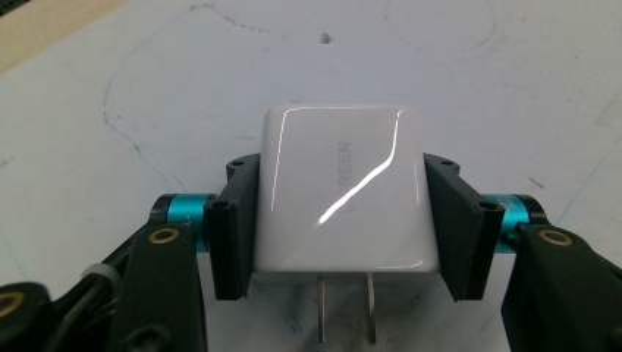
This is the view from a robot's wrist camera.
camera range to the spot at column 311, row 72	5 inches
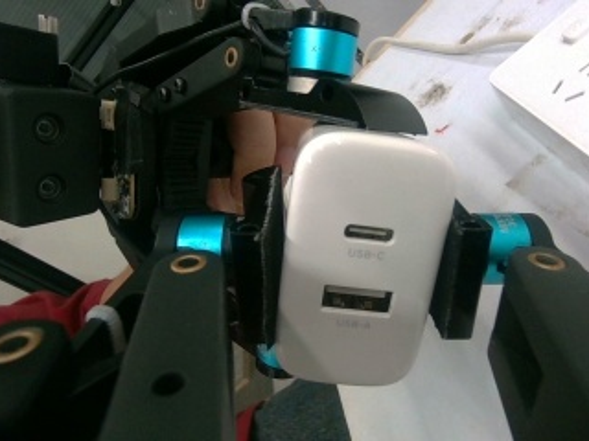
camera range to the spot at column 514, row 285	3 inches
